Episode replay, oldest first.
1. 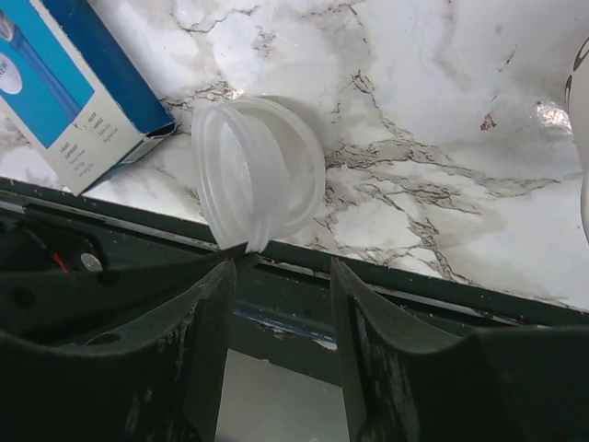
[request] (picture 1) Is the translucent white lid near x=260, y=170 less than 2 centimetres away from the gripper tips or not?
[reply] no
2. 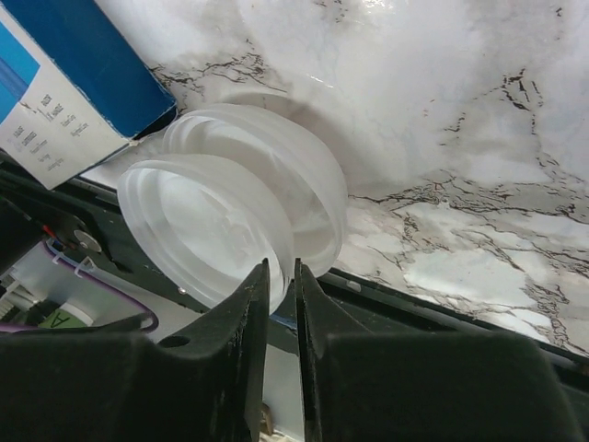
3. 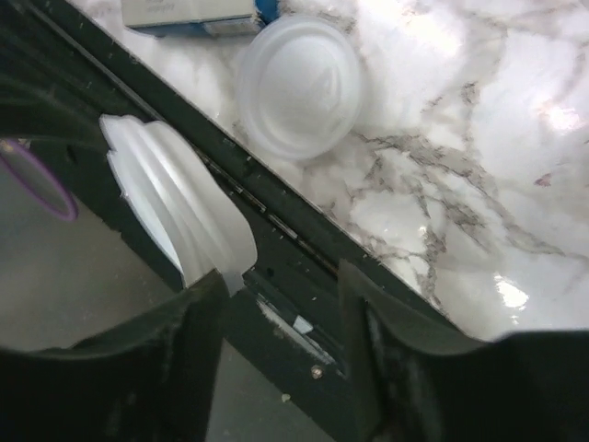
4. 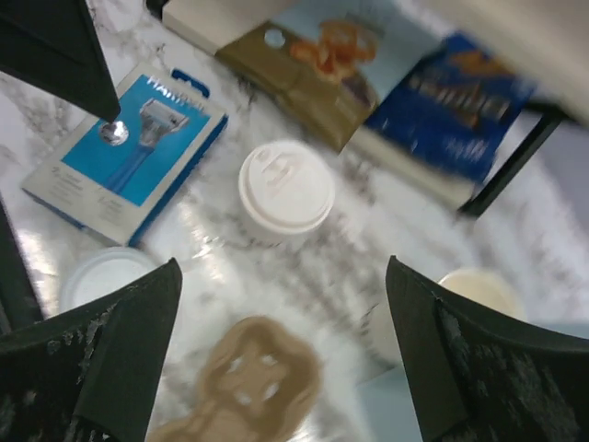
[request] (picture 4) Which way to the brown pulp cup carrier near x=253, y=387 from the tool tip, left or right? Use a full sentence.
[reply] The side of the gripper that the brown pulp cup carrier near x=253, y=387 is on is the left.
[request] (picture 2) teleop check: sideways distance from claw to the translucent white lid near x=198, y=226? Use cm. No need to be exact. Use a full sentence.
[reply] The left-right offset of the translucent white lid near x=198, y=226 with respect to the end effector is 4 centimetres to the left.
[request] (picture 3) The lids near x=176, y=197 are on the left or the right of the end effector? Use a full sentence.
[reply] Aligning the TCP with the lids near x=176, y=197 requires a shift to the left.
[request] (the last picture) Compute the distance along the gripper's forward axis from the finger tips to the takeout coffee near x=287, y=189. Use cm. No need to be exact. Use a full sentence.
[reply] The along-axis distance from the fingertips to the takeout coffee near x=287, y=189 works out to 14 centimetres.
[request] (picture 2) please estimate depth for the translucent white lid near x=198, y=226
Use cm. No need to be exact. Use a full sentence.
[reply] The camera's distance to the translucent white lid near x=198, y=226 comes out to 18 centimetres.
